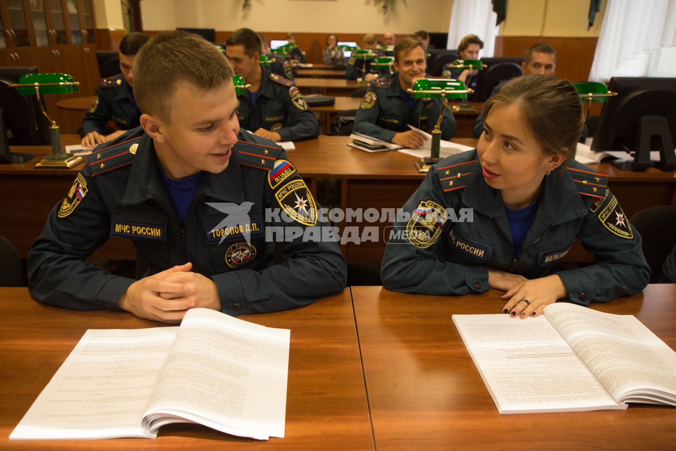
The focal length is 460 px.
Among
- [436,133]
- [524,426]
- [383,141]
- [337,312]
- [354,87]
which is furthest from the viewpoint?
[354,87]

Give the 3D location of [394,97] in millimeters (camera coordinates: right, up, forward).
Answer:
(363, 825, 2951)

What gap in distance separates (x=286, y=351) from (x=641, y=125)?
79.3 inches

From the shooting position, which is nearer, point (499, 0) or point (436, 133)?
point (436, 133)

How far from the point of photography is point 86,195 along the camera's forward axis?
1145 mm

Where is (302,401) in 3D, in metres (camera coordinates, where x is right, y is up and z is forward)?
(-0.06, -0.29, 0.75)

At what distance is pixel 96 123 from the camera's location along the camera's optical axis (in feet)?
9.41

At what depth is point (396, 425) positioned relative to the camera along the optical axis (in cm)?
71

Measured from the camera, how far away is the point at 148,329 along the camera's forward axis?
2.99ft

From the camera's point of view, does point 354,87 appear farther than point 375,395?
Yes

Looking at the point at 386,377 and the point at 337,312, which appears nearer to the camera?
the point at 386,377

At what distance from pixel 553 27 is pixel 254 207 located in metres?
5.94

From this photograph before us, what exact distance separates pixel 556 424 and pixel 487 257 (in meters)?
0.59

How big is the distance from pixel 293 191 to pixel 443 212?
0.41 m

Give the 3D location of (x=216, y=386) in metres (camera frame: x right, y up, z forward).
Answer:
(-0.19, -0.26, 0.73)

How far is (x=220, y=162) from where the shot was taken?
108 centimetres

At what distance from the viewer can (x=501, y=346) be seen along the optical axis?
898 mm

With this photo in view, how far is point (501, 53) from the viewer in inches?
250

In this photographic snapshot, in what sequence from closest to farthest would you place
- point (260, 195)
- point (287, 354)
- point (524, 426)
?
point (524, 426)
point (287, 354)
point (260, 195)

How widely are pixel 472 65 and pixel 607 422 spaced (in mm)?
3108

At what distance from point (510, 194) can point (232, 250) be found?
77cm

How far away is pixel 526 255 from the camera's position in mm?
1265

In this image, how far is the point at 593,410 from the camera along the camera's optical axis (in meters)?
0.75
